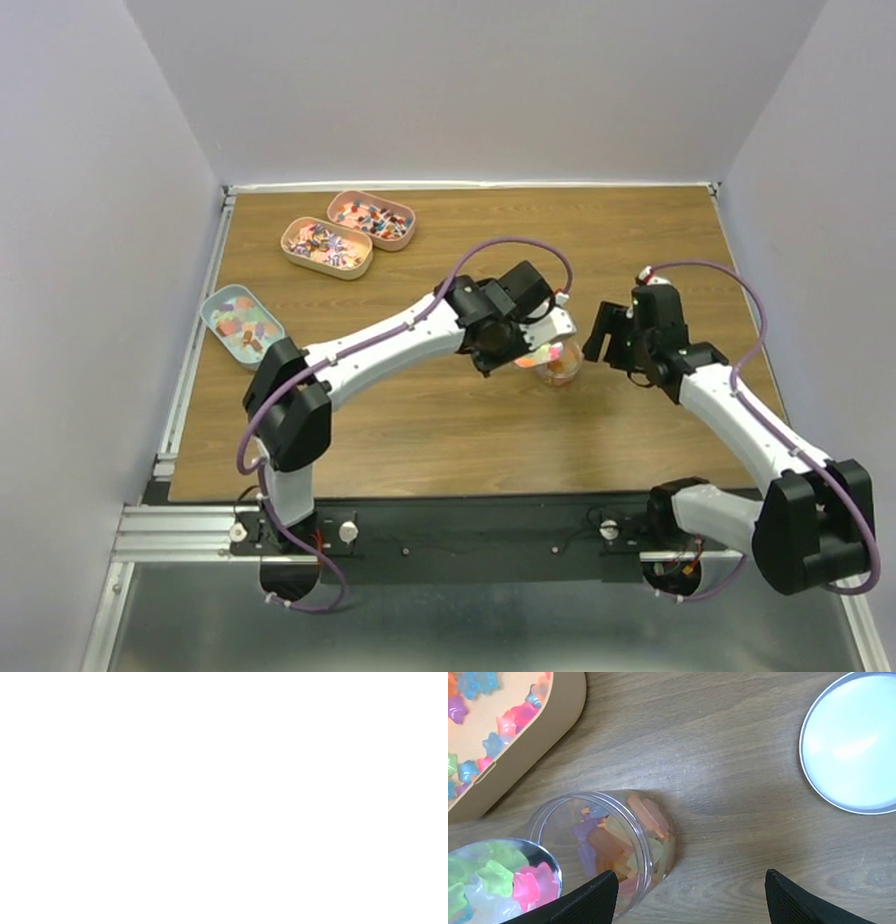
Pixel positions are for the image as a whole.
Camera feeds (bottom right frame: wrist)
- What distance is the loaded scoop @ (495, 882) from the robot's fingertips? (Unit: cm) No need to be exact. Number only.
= 11
